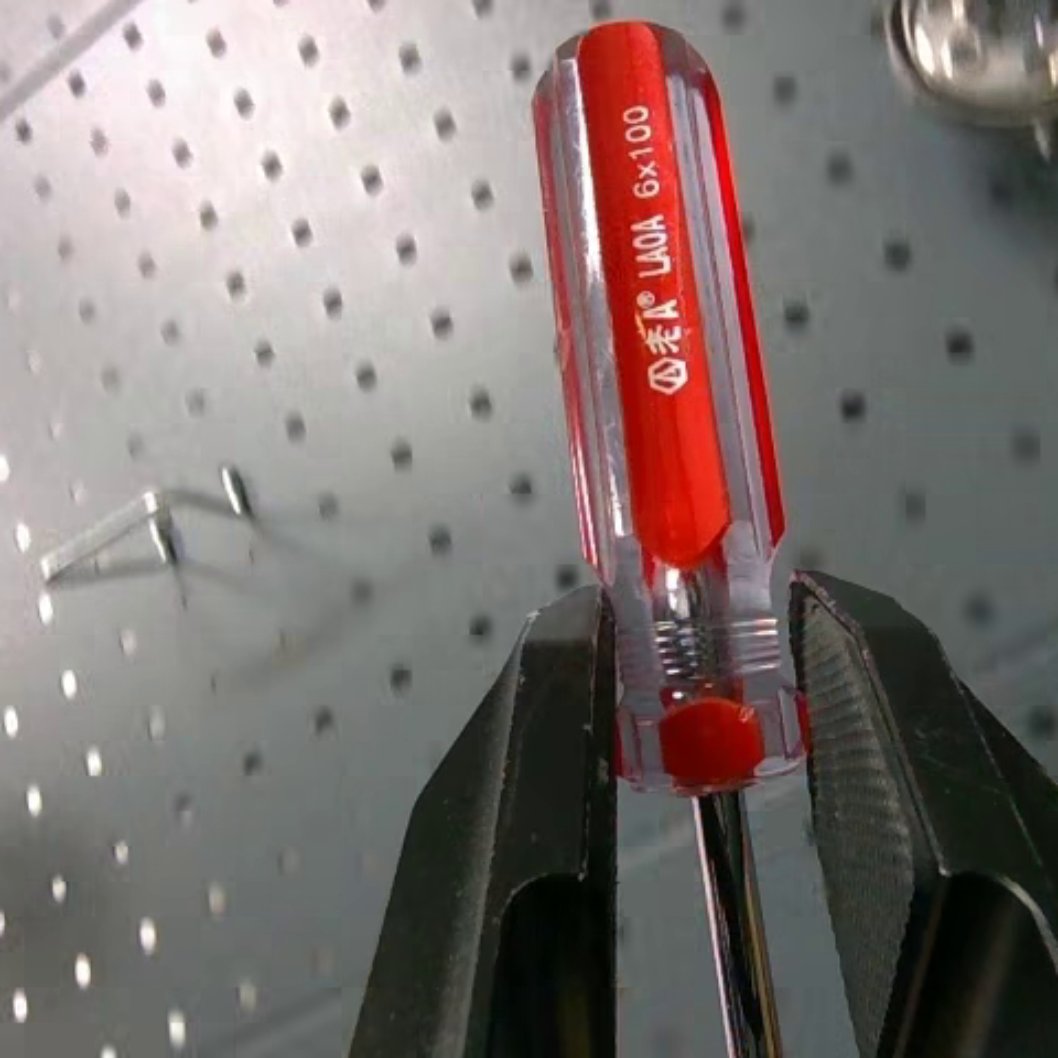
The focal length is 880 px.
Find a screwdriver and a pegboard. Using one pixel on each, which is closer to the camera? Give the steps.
Screwdriver: pixel (679, 512), depth ≈ 10.0 cm
Pegboard: pixel (230, 232), depth ≈ 26.5 cm
Compare the depths: 10.0 < 26.5
Closer to the camera: screwdriver
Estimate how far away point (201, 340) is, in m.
0.264
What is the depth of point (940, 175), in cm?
20.2
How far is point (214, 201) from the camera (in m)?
0.269
